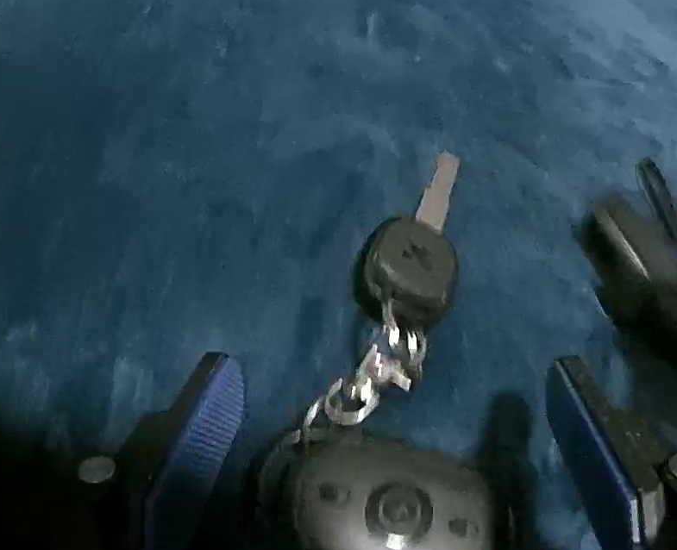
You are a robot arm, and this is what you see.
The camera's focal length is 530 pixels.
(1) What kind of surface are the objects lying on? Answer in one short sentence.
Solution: The objects are lying on a blue surface.
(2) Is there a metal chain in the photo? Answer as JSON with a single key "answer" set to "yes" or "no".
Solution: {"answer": "yes"}
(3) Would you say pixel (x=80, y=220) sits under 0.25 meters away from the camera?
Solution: Yes
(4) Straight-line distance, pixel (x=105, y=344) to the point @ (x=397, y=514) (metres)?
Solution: 0.069 meters
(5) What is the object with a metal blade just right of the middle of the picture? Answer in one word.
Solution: Key
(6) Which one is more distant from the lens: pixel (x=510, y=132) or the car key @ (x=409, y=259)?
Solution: Pixel (x=510, y=132)
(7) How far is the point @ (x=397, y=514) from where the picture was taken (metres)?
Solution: 0.093 meters
